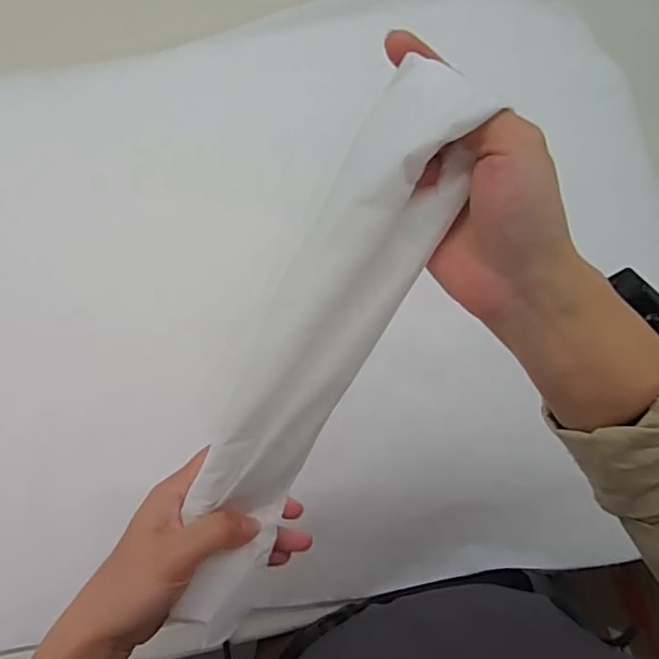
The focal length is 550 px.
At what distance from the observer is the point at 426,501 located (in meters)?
0.48

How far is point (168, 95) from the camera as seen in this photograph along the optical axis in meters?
0.60

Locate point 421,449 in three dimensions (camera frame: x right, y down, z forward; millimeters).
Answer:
(82, 106, 486)

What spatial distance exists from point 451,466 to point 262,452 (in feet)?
0.78

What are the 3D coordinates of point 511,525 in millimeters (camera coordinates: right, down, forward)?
(159, 171, 477)

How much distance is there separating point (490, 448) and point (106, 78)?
529 millimetres

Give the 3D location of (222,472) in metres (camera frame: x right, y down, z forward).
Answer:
(-0.058, 0.078, 0.297)

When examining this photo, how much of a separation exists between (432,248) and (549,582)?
380mm

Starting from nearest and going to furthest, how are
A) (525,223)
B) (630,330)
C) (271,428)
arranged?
1. (525,223)
2. (630,330)
3. (271,428)

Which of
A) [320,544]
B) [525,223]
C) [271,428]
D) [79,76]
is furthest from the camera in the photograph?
[79,76]

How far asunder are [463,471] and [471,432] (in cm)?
3.5

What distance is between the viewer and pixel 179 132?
61.0 cm

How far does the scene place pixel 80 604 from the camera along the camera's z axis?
29.9 centimetres

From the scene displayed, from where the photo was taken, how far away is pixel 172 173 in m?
0.61

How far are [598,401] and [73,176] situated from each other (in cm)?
53.5

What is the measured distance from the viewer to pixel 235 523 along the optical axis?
0.31 metres

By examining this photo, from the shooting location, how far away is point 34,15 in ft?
2.29

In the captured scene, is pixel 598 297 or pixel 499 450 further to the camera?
pixel 499 450

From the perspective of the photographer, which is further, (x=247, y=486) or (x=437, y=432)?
(x=437, y=432)

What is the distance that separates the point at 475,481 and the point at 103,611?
12.26 inches

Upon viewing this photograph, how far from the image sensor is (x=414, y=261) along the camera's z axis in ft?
0.86

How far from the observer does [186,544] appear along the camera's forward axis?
296 millimetres

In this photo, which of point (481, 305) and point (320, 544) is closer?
point (481, 305)
